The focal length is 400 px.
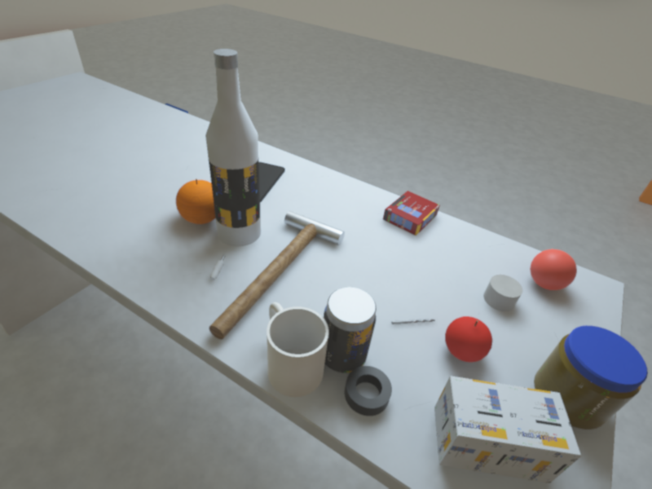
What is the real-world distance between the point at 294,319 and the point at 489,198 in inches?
82.83

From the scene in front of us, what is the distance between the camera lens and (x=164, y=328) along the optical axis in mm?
564

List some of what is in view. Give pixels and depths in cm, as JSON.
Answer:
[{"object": "jar", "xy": [592, 375], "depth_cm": 43.6}, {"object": "bottle", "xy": [233, 158], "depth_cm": 58.2}, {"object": "box", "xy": [411, 213], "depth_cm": 76.0}, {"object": "mug", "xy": [296, 339], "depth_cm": 52.6}]

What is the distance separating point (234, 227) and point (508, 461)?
0.489 metres

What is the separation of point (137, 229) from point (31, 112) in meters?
0.599

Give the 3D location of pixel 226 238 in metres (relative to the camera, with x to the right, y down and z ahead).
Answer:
(-0.167, -0.010, 0.682)

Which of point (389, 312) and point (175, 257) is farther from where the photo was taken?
point (175, 257)

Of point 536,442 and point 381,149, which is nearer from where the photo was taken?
point 536,442

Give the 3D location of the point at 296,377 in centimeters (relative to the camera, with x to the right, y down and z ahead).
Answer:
(-3.4, 15.3, 46.2)

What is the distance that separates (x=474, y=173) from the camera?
8.335 feet

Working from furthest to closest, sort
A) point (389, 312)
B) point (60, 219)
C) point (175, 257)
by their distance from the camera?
point (60, 219) → point (175, 257) → point (389, 312)

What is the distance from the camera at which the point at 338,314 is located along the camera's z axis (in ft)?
1.518

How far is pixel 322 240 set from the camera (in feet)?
2.365

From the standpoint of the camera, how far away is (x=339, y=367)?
508mm

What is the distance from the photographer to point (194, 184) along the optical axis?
0.691 metres

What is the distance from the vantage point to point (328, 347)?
49.6 cm

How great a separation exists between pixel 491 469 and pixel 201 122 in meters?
0.965

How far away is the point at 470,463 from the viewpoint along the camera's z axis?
1.411ft
